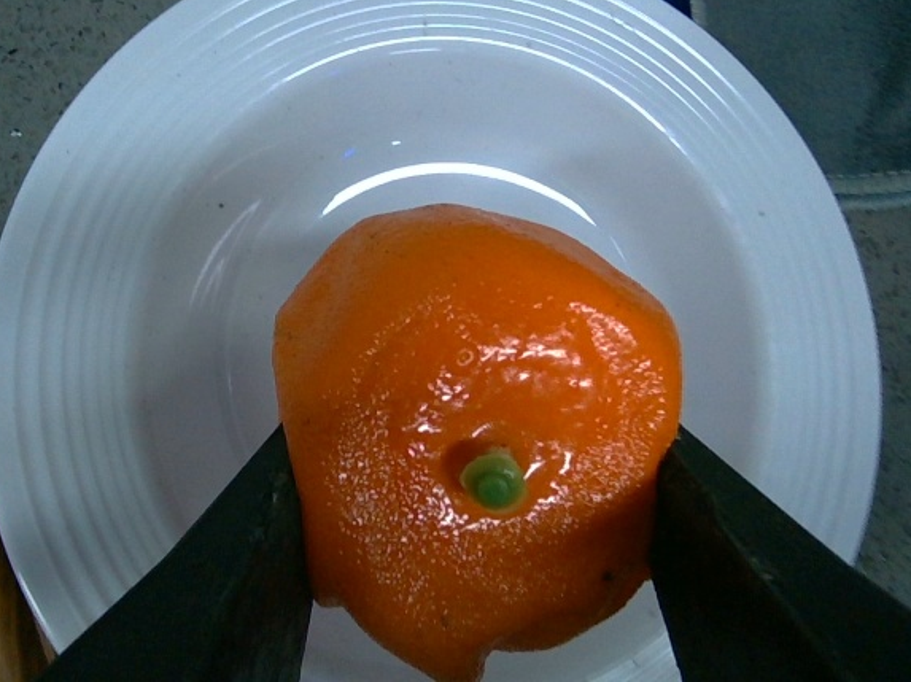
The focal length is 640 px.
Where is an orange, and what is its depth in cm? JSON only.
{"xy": [480, 383], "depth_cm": 7.9}
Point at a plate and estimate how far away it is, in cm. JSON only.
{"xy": [356, 77], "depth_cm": 16.6}
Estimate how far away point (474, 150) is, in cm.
17.9
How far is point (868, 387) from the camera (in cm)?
16.4
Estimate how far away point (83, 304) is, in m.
0.14
